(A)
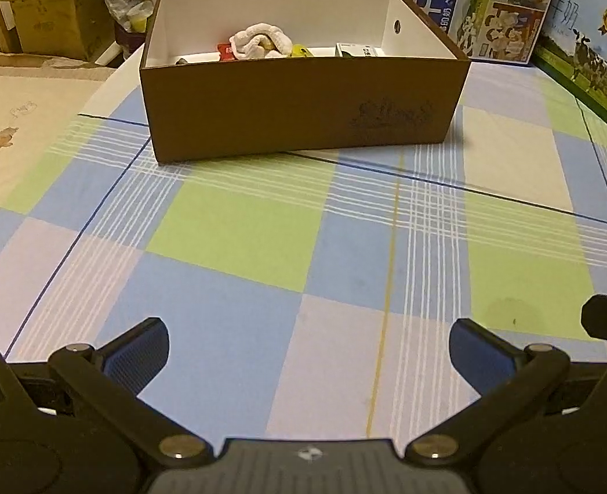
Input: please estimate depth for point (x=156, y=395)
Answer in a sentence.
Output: Point (x=156, y=395) sits about 29.4 centimeters away.
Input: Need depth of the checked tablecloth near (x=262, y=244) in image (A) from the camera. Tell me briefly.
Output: Around 39.4 centimeters.
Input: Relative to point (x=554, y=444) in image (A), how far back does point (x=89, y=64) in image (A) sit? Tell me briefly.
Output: About 102.4 centimeters.
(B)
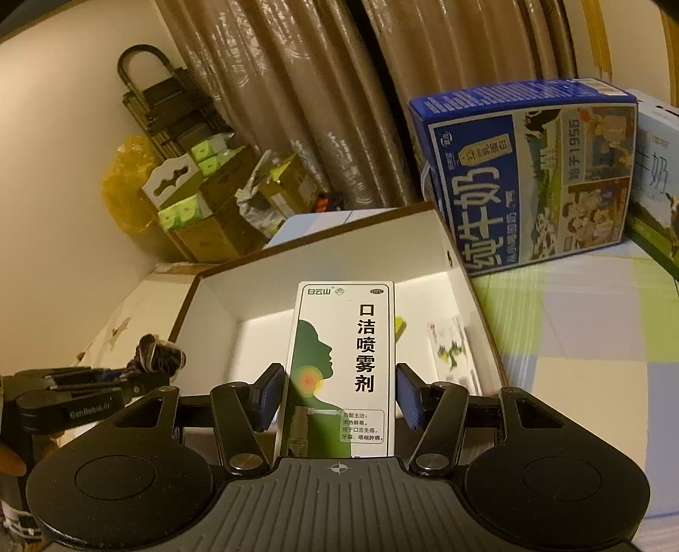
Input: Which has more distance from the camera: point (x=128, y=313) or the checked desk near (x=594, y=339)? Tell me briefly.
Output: Probably point (x=128, y=313).
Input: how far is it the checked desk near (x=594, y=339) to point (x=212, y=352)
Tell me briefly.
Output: Approximately 49.8 centimeters.
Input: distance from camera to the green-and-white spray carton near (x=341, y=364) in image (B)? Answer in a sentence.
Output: It's roughly 13.8 centimeters from the lens.
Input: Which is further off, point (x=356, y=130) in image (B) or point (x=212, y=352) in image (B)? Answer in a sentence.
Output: Point (x=356, y=130) in image (B) is the farther one.
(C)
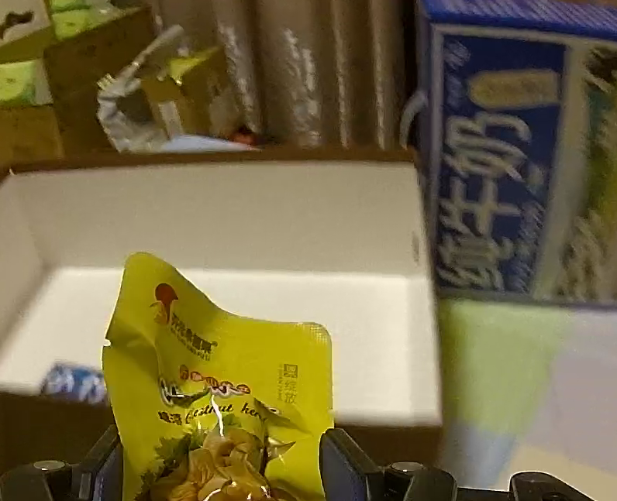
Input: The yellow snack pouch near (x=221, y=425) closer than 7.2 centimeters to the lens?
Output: No
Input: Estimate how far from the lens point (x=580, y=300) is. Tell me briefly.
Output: Roughly 44.0 centimeters.
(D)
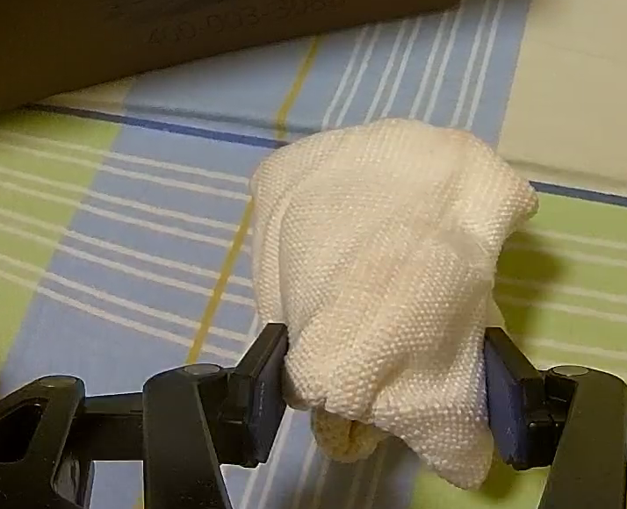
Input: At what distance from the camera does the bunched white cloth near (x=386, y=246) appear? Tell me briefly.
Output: Roughly 13.0 centimeters.
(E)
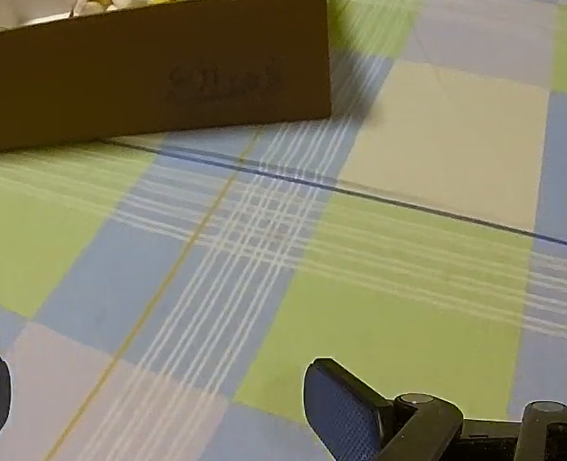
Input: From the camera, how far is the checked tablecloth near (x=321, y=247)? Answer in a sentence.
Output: I'd estimate 40.0 centimeters.
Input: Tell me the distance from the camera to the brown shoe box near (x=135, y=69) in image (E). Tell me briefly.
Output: Roughly 43.4 centimeters.
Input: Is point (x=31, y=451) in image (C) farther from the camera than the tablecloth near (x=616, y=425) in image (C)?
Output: No
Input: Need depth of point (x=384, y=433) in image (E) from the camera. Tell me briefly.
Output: Approximately 9.6 centimeters.
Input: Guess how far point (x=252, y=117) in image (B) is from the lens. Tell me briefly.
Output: Approximately 154.8 centimeters.
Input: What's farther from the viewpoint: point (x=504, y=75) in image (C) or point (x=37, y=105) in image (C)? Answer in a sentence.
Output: Point (x=37, y=105) in image (C) is farther.
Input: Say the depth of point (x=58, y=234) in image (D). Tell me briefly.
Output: Approximately 23.6 centimeters.
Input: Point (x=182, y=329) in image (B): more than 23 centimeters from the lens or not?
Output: Yes
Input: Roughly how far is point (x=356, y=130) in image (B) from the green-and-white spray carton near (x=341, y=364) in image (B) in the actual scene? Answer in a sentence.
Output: It's about 146.8 centimeters.
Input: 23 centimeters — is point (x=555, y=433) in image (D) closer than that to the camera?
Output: Yes
